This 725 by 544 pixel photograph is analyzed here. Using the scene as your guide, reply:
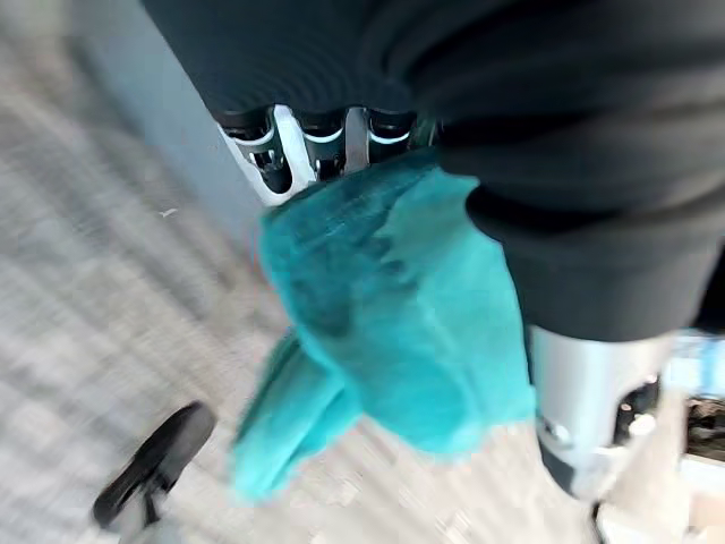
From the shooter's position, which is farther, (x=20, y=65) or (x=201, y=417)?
(x=201, y=417)

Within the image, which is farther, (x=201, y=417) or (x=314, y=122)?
(x=201, y=417)

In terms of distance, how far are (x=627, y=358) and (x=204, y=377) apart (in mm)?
563

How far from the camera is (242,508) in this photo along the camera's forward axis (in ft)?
1.896

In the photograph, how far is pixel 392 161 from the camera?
133 millimetres

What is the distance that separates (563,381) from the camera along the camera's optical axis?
0.081 m

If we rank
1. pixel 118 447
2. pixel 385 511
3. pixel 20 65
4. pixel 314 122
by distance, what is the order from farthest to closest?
pixel 385 511 → pixel 118 447 → pixel 20 65 → pixel 314 122

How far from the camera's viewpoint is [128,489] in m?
0.453

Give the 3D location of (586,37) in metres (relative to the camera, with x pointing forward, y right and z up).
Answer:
(0.045, 0.027, 0.032)

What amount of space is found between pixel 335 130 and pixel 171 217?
18.51 inches

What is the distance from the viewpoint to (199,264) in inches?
20.51

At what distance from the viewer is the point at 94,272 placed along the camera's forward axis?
440 millimetres

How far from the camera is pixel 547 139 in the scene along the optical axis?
0.054 m

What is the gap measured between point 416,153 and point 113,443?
21.49 inches

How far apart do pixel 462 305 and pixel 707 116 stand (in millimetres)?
79

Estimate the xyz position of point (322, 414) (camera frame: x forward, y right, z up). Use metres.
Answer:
(0.143, -0.020, -0.050)

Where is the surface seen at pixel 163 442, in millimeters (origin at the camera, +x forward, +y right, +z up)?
(485, -285, -206)

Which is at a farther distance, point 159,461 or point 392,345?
point 159,461

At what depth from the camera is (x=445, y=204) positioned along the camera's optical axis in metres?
0.124

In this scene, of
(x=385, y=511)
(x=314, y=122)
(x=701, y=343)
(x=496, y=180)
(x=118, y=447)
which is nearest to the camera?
(x=496, y=180)

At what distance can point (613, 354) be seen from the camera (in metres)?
0.072

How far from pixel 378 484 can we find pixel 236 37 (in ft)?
2.834

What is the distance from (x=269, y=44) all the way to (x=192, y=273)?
0.510 m
